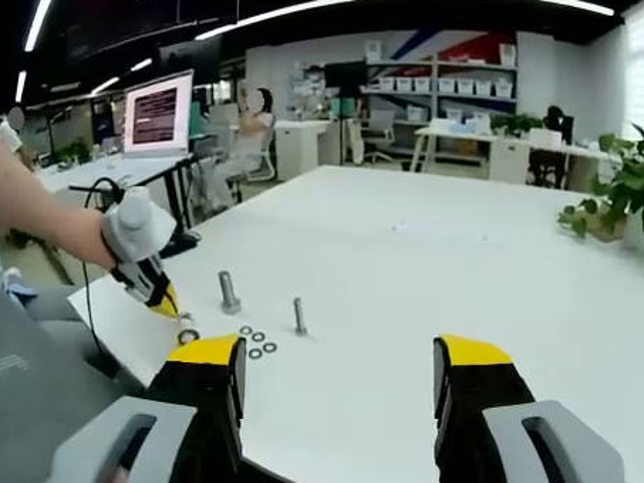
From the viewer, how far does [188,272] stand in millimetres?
564

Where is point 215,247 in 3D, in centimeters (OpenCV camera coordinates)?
(-24.3, 1.8, 65.8)

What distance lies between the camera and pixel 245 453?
0.787ft

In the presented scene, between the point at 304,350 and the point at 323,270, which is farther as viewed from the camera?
the point at 323,270

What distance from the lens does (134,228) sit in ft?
0.90

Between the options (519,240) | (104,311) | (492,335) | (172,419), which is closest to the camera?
(172,419)

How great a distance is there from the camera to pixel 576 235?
59.9cm

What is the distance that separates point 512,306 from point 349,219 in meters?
0.47

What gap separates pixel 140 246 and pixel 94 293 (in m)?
0.33

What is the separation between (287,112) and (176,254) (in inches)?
215.64

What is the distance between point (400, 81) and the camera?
4678 mm

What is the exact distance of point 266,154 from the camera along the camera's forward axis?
9.402 ft

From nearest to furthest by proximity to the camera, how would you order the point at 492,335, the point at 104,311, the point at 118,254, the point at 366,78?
the point at 118,254 < the point at 492,335 < the point at 104,311 < the point at 366,78

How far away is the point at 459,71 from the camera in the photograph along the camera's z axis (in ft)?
13.42

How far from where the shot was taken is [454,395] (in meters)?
0.07

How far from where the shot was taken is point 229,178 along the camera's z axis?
260.6cm

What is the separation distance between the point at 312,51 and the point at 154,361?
239.33 inches

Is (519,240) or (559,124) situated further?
(559,124)

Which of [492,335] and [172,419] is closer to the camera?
[172,419]

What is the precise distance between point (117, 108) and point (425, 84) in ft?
18.57

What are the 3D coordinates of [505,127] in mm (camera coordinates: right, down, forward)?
(2048, -1216, 2700)

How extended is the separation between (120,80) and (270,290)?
208.43 inches

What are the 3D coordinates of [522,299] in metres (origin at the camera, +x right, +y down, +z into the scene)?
(0.341, 0.109, 0.425)
